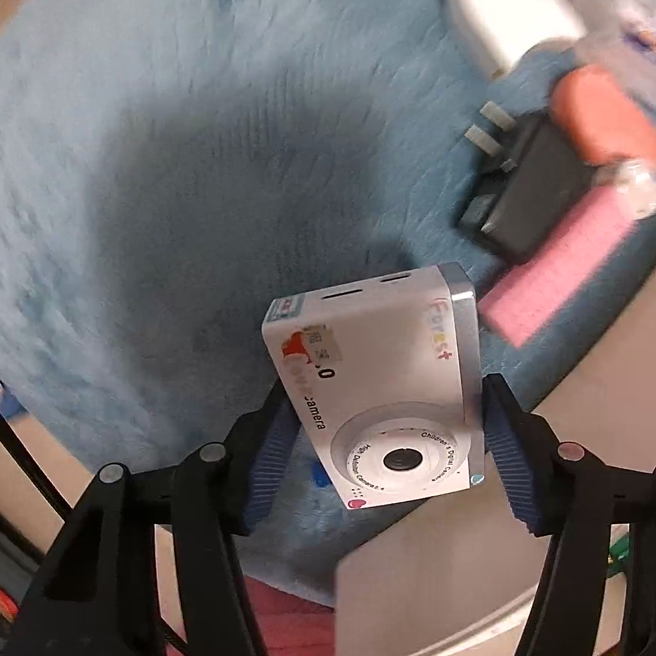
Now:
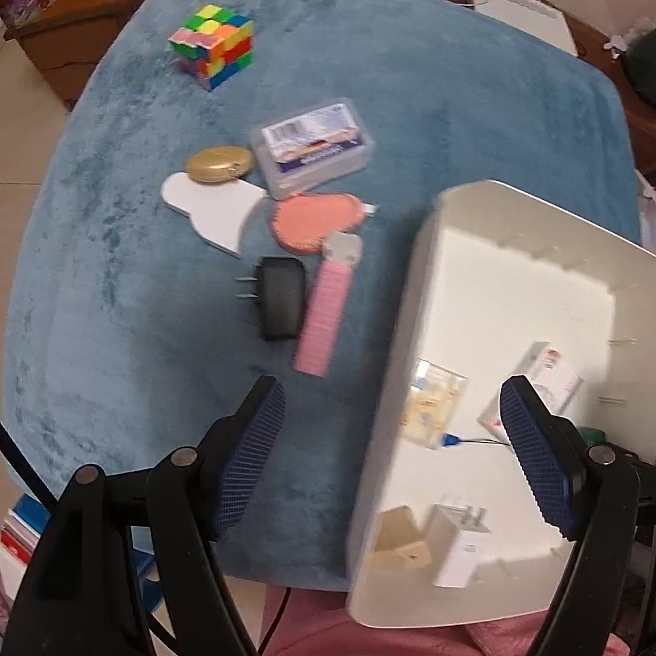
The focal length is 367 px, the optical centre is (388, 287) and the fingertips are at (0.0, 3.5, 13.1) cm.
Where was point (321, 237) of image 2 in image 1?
[621, 154]
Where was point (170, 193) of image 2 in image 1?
out of view
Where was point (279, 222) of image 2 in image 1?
[583, 86]
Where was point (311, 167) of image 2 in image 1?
[645, 65]
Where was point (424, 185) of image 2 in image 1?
out of view
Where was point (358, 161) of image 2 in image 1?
out of view
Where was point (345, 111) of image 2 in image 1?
out of view
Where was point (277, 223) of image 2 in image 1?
[579, 83]
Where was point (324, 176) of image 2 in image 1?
[641, 86]
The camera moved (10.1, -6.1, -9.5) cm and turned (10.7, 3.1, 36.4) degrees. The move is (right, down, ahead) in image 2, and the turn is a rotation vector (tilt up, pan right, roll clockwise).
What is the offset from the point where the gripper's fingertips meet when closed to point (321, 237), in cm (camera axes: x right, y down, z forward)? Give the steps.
Match in image 1: (621, 154)
Lens distortion: too large to triangulate
Estimated depth ≈ 26.4 cm
Right of the camera = (x − centre x) × depth ÷ focal length = (321 − 388) × 26.4 ÷ 367 = -4.8 cm
Down from the camera = (y − centre y) × depth ÷ focal length = (237 − 287) × 26.4 ÷ 367 = -3.6 cm
From the fingertips = (right, down, depth) − fingertips = (-4.8, -3.6, 26.4) − (0.0, 3.5, 13.1) = (-4.8, -7.1, 13.3) cm
Between the fingers? no
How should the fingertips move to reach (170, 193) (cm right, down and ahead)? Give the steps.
Match in image 1: out of view, so can't triangulate
Estimated depth ≈ 24.2 cm
Right of the camera ≈ -17.0 cm
Down from the camera ≈ -7.3 cm
From the fingertips = (right, down, depth) − fingertips = (-17.0, -7.3, 24.2) − (0.0, 3.5, 13.1) = (-17.0, -10.8, 11.1) cm
Between the fingers? no
